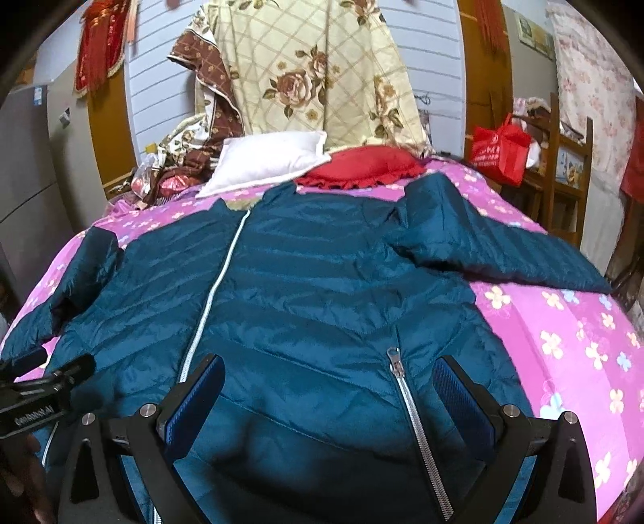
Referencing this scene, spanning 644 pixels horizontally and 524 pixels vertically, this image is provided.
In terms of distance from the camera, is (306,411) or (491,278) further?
(491,278)

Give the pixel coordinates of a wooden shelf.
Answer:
(553, 171)

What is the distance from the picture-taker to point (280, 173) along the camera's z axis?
68.2cm

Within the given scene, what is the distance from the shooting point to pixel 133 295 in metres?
0.275

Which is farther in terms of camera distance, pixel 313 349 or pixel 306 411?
pixel 313 349

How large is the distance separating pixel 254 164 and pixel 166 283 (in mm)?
554

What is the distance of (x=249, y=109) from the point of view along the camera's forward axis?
801 millimetres

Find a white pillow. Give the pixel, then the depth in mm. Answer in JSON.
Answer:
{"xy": [265, 162], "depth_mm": 694}

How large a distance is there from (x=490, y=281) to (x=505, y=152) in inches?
37.64

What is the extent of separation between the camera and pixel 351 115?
893mm

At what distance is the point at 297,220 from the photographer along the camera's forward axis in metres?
0.394

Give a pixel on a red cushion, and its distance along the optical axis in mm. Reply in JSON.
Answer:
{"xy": [362, 164], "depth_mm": 640}

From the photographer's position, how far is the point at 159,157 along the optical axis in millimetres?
776

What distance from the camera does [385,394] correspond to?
160mm

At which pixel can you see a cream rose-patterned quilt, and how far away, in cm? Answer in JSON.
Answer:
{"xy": [305, 80], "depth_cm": 74.6}

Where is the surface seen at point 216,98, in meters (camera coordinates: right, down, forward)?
(-0.442, -0.763, 0.731)

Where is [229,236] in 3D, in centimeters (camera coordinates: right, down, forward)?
(-15.7, -8.1, 38.5)

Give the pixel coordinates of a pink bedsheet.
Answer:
(564, 354)

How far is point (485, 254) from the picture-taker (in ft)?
0.865

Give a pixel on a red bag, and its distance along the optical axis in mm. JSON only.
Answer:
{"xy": [499, 153], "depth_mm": 778}

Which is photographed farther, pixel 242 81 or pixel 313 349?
pixel 242 81

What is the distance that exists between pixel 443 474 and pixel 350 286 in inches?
7.66

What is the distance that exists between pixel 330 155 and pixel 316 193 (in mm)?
293
